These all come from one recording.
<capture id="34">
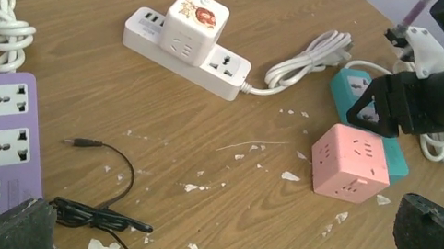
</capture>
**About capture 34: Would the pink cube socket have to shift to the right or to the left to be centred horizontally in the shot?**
left

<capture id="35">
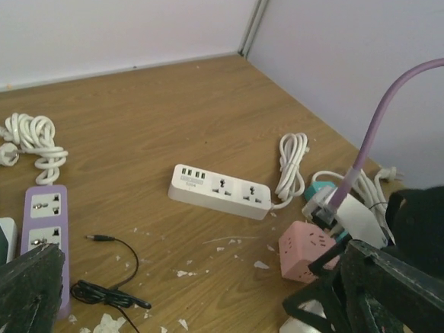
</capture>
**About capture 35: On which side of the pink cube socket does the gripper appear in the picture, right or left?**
left

